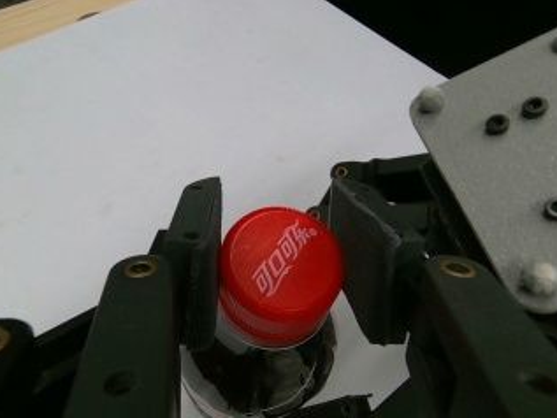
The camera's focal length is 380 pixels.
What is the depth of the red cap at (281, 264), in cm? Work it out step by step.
True size ~ 3.5 cm
Endpoints: (281, 208), (281, 346)
Size in pixels = 346 - 208 = 138 px
Depth = focal length * true size / size in pixels = 380 * 3.5 / 138 = 9.6 cm
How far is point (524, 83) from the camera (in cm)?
8.4
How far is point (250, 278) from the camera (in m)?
0.090
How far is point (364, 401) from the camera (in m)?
0.129
